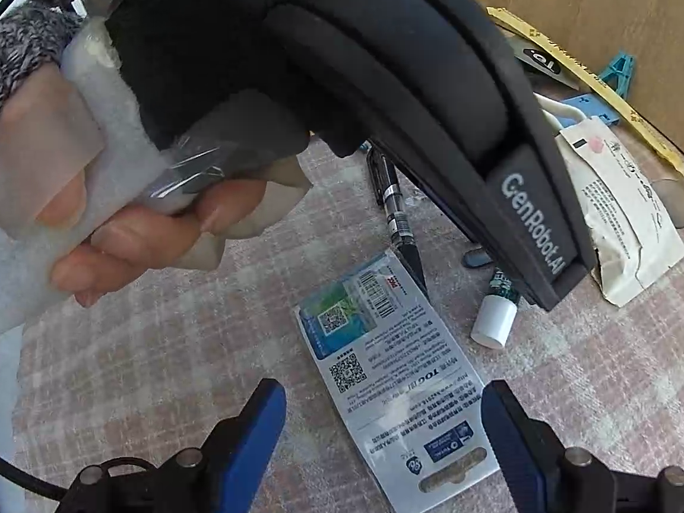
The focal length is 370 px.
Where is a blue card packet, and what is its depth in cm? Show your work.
Location: (390, 389)
Edges: (341, 419), (461, 349)
Apparent size = sqrt((461 - 341)**2 + (419 - 349)**2) = 139 px
Actual size ~ 5.5 cm
Depth = focal length * actual size / apparent size = 370 * 5.5 / 139 = 14.6 cm
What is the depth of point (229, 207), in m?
0.08
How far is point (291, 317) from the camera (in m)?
0.17
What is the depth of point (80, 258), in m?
0.07
